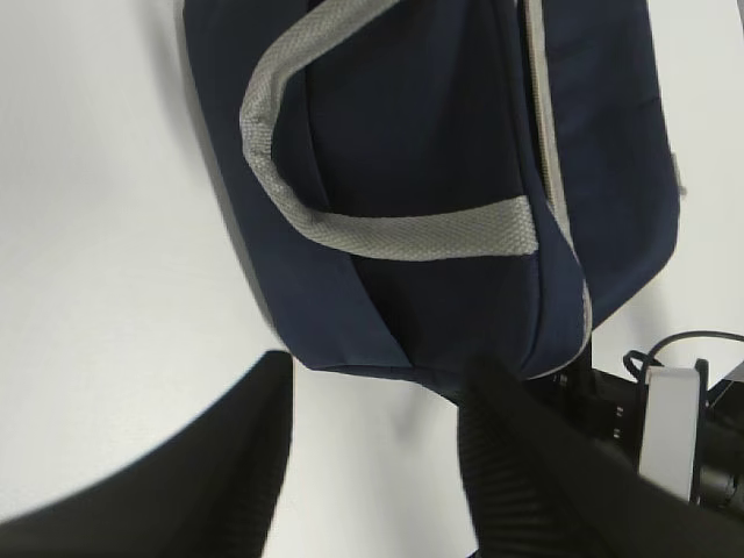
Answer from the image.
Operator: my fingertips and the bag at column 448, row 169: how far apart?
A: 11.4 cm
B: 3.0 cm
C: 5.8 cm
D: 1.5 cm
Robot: A: 11.4 cm
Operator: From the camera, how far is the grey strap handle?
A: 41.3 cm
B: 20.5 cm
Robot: B: 20.5 cm
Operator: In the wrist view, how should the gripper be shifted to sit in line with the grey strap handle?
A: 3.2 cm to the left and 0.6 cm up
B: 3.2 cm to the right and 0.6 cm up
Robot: B: 3.2 cm to the right and 0.6 cm up
